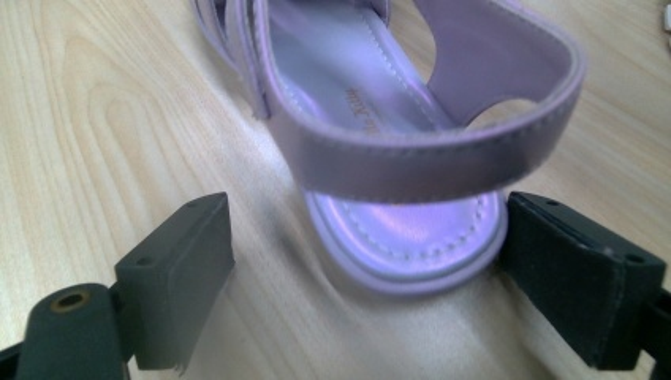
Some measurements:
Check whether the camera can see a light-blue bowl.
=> No
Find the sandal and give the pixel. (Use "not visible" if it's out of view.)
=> x=396, y=119
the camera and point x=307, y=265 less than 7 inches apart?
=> Yes
